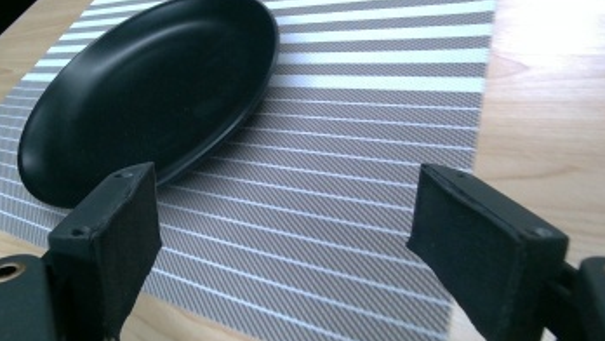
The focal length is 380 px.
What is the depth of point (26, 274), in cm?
6.4
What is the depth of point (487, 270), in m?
0.072
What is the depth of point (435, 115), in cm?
20.1
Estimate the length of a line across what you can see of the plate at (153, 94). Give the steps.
Physical size ≈ 20.3 cm
Edge pixels: (26, 185), (270, 14)
Size in pixels = sqrt((270 - 26)^2 + (185 - 14)^2) = 298 px
